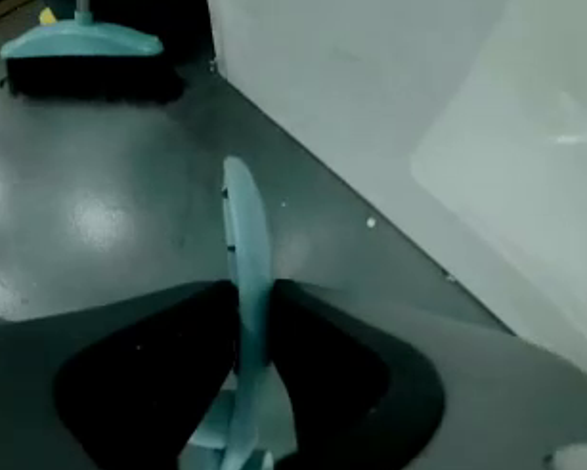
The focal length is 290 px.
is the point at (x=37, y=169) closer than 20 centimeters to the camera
Nope
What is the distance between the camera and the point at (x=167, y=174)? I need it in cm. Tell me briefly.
In camera coordinates, the point at (x=167, y=174) has a depth of 29.7 centimeters.
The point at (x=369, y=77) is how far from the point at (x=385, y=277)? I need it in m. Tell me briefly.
Going straight from the point at (x=385, y=277) to the point at (x=369, y=77) covers 0.192 meters.
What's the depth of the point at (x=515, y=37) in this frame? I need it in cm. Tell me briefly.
The distance between the lens and the point at (x=515, y=37) is 9.9 centimeters.
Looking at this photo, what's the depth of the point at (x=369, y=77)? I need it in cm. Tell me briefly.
The point at (x=369, y=77) sits 18.1 centimeters from the camera.
